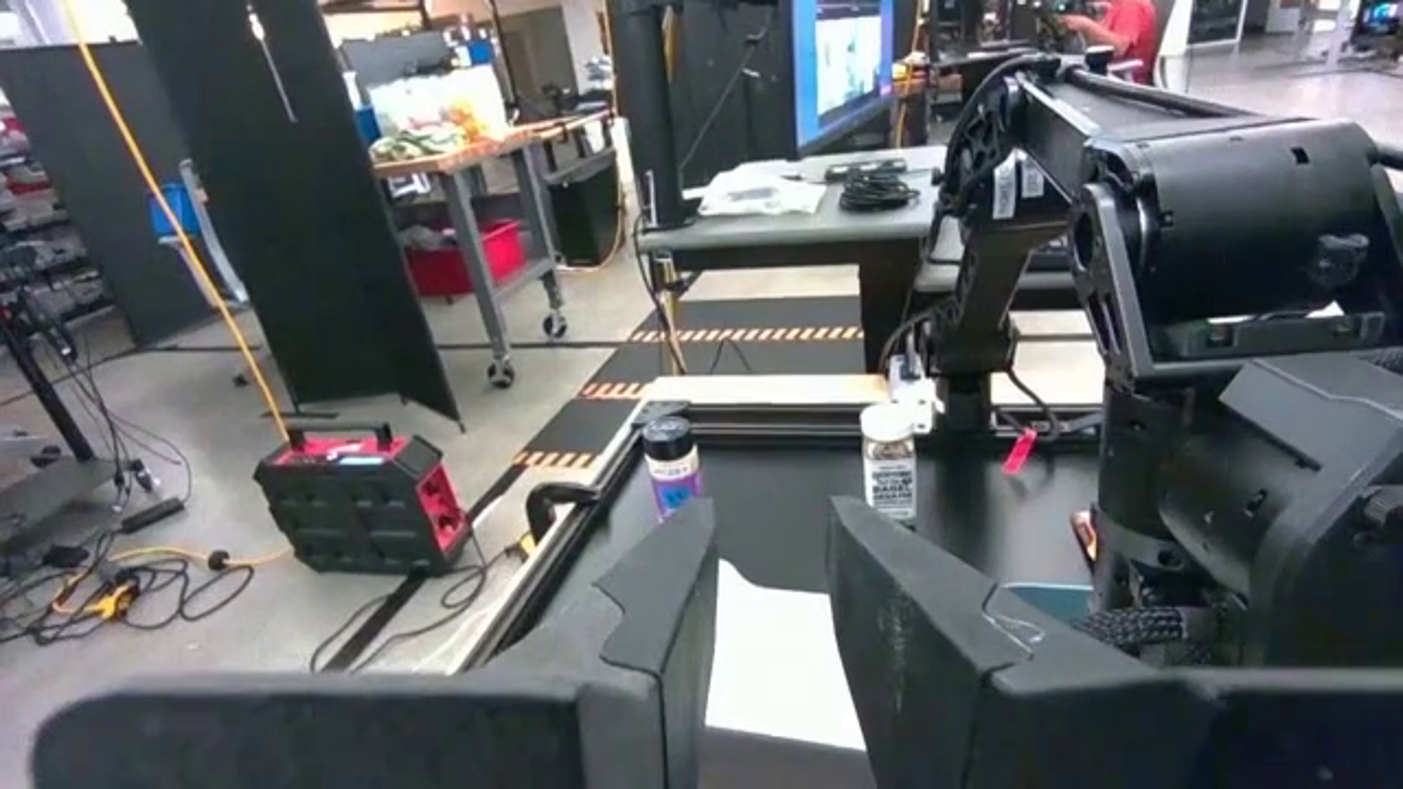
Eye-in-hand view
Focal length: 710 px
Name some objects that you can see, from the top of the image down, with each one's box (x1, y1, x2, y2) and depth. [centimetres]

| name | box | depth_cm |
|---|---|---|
| computer monitor | [791, 0, 894, 156] | 114.3 |
| black panel | [127, 0, 458, 419] | 269.7 |
| black panel | [0, 42, 210, 344] | 379.4 |
| white plastic bag | [699, 167, 826, 217] | 123.3 |
| black coiled cable | [840, 173, 919, 213] | 108.9 |
| red plastic bin | [406, 221, 526, 298] | 319.9 |
| clear spice jar | [859, 403, 916, 526] | 60.8 |
| red black power station | [254, 423, 469, 574] | 198.0 |
| black coiled cable | [1074, 607, 1221, 651] | 24.9 |

